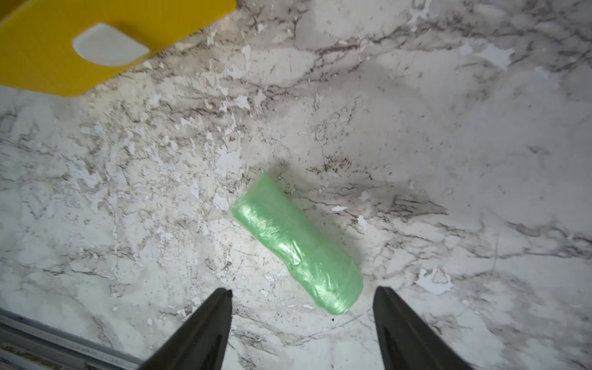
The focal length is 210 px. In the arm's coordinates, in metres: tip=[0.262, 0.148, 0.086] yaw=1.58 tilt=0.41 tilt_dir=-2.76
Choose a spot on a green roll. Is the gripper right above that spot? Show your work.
Green roll: at (319, 265)
Where the gripper would land: (309, 256)
Offset right in the picture ≈ 0.007 m
Offset up in the picture ≈ -0.006 m
Picture right, in the arm's axes = (cos(yaw), sin(yaw)) = (cos(1.58), sin(1.58)) = (-0.009, 1.000)
Picture up, in the arm's axes = (-sin(yaw), cos(yaw)) = (-1.000, -0.009)
Move = offset right · picture right + offset up · picture up = 0.007 · (-0.009, 1.000) + (-0.006) · (-1.000, -0.009) = (0.006, 0.007) m
Goal = tip + move = (0.262, 0.148) + (0.006, 0.007) = (0.268, 0.155) m
Distance to move = √(0.006² + 0.007²) = 0.009 m
Lined up (within 0.02 m)? 0.009 < 0.02, so yes
